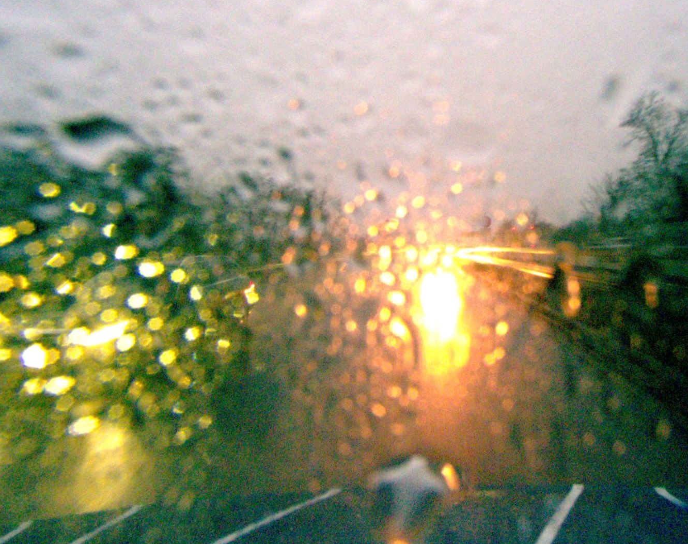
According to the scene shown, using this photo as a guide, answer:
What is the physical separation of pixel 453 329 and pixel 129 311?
555cm

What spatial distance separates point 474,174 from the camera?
2817cm

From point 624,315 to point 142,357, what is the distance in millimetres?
8294

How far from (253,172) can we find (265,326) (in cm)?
2812

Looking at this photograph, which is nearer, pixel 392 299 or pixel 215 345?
pixel 215 345

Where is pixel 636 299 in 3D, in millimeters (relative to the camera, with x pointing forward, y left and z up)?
(6960, -4715, -460)

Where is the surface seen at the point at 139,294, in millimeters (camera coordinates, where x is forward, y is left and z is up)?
(8504, 3304, -351)

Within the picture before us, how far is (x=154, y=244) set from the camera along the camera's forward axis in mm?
25797

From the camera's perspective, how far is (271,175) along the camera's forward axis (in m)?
43.6

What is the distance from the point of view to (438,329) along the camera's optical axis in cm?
933

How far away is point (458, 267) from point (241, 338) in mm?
22530

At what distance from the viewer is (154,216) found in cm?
2447

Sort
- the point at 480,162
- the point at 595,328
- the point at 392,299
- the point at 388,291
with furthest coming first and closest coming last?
the point at 480,162, the point at 388,291, the point at 392,299, the point at 595,328

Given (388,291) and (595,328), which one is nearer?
(595,328)

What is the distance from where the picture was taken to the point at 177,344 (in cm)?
688

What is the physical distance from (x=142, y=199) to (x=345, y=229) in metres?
44.0

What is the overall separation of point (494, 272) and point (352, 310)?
13220 millimetres

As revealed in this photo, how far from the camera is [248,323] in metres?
9.45

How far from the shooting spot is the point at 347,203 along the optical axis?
209 ft

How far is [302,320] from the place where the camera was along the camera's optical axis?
11.4 m

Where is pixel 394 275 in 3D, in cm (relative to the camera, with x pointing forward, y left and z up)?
(2609, -296, -20)

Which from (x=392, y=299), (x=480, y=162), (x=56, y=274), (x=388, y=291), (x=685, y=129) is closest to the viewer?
(x=392, y=299)

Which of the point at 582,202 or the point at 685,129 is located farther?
the point at 582,202
